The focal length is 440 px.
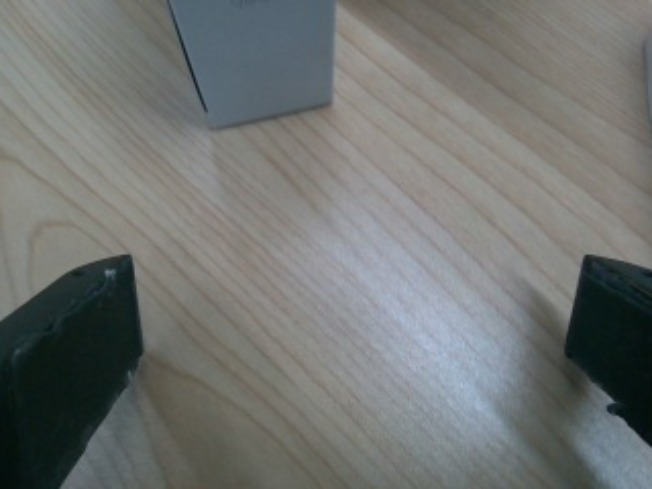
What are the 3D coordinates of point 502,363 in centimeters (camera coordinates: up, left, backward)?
(-2.6, -3.9, -9.8)

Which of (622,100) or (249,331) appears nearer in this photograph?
(249,331)

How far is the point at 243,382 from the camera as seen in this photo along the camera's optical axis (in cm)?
9.7

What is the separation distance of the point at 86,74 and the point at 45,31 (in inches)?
1.02

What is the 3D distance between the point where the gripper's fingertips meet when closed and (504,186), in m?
0.047

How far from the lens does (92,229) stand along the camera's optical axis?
112 mm

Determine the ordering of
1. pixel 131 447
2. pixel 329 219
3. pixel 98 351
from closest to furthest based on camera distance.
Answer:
pixel 98 351 < pixel 131 447 < pixel 329 219

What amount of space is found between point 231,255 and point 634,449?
3.79 inches

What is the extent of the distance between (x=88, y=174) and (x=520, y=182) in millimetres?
116

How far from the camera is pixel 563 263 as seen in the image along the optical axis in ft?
0.353

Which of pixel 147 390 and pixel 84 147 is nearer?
pixel 147 390

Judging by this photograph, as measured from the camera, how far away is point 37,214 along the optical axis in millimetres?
114

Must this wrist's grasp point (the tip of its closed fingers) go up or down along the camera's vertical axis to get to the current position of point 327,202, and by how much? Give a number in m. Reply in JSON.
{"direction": "up", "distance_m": 0.019}

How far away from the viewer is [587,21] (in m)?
0.140

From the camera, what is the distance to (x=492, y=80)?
0.130m

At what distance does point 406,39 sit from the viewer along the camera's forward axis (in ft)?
0.450

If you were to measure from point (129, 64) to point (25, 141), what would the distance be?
3.8 cm

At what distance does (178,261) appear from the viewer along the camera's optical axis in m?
0.108

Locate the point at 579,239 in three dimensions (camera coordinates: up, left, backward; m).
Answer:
(0.001, -0.062, -0.110)

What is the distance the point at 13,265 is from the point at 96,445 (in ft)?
0.167

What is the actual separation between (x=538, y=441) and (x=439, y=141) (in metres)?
0.076

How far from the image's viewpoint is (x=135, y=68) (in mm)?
134

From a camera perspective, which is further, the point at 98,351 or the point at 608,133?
the point at 608,133

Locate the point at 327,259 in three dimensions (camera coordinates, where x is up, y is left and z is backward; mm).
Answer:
(-4, 0, -108)

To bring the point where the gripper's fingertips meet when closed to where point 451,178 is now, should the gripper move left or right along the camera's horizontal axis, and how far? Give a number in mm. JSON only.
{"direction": "right", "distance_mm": 27}

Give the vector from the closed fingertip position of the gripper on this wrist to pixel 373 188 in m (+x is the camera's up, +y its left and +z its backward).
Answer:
(0.023, -0.007, -0.004)

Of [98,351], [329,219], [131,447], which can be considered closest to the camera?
[98,351]
